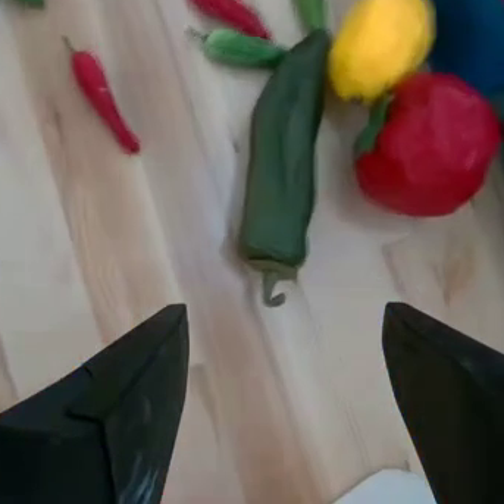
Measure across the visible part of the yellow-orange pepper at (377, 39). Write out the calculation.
Actual size ≈ 4.5 cm
Endpoints: (352, 7), (405, 75)
Size in pixels = √((405 − 352)² + (75 − 7)²) = 86 px
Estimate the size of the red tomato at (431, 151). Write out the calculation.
Actual size ≈ 6.5 cm
Endpoints: (398, 212), (467, 86)
Size in pixels = √((467 − 398)² + (212 − 86)²) = 144 px
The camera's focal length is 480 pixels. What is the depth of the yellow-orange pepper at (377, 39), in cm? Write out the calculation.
Distance = focal length × actual size / size in pixels = 480 × 4.5 / 86 = 25.1 cm
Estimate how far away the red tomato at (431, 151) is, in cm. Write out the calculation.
Distance = focal length × actual size / size in pixels = 480 × 6.5 / 144 = 21.7 cm
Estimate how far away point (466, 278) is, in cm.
27.0
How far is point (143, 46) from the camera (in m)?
0.254
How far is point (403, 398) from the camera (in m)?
0.095
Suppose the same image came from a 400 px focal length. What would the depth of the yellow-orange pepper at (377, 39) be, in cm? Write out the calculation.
Distance = focal length × actual size / size in pixels = 400 × 4.5 / 86 = 20.9 cm
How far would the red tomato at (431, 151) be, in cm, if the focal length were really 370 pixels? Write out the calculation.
Distance = focal length × actual size / size in pixels = 370 × 6.5 / 144 = 16.7 cm
